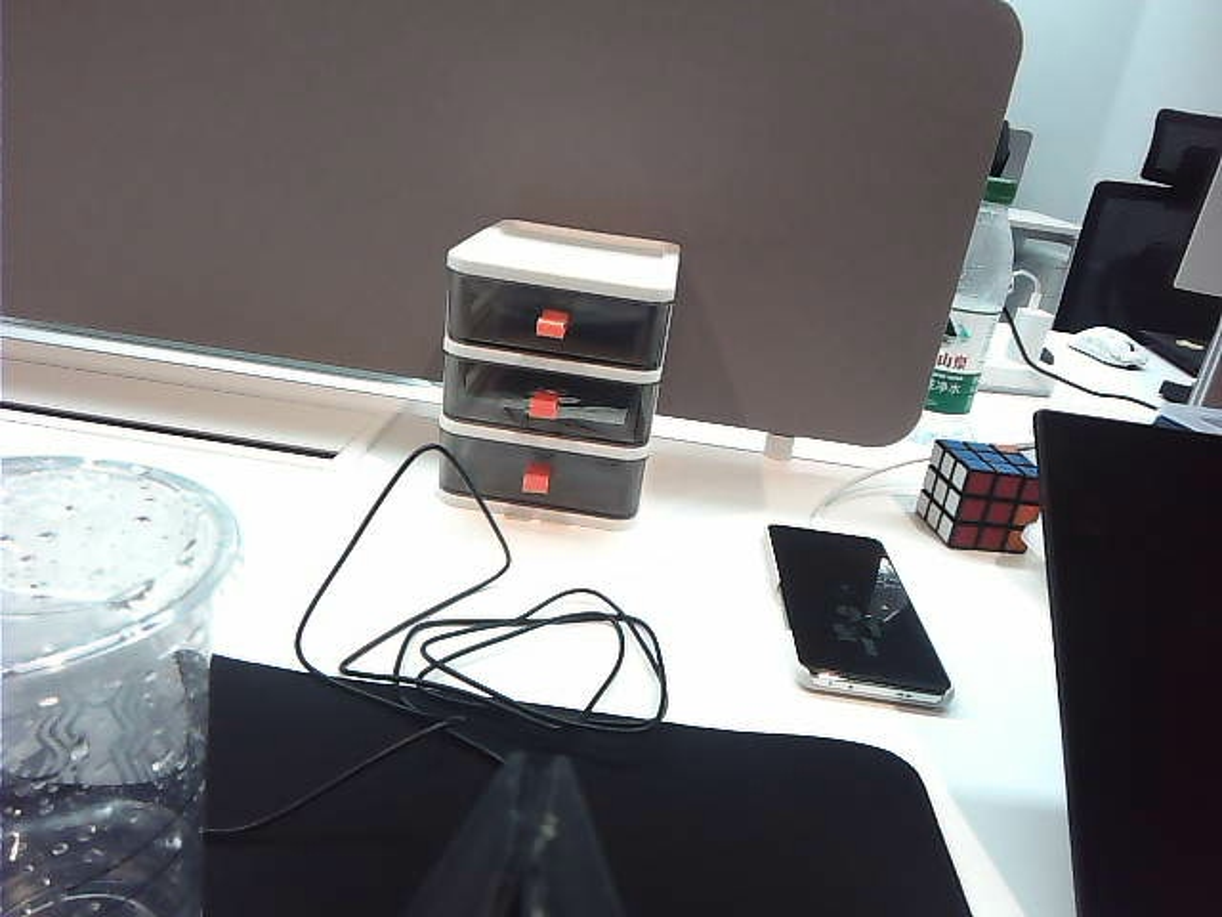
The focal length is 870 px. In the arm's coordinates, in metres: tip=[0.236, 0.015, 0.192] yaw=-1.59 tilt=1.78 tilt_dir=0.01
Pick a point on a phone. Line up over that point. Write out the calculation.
Phone: at (860, 616)
Going straight down, the gripper lands: below the picture
Error right in the picture ≈ 0.154 m
Error up in the picture ≈ 0.335 m
Picture right, in the arm's axes = (cos(yaw), sin(yaw)) = (cos(-1.59), sin(-1.59)) = (-0.019, -1.000)
Picture up, in the arm's axes = (-sin(yaw), cos(yaw)) = (1.000, -0.019)
Move = error right × picture right + error up × picture up = 0.154 × (-0.019, -1.000) + 0.335 × (1.000, -0.019) = (0.332, -0.160) m
Goal = tip + move = (0.236, 0.015) + (0.332, -0.160) = (0.568, -0.145) m
Length of the move = √(0.332² + (-0.160)²) = 0.369 m
Lined up before moving (within 0.02 m)? 0.369 ≥ 0.02, so no
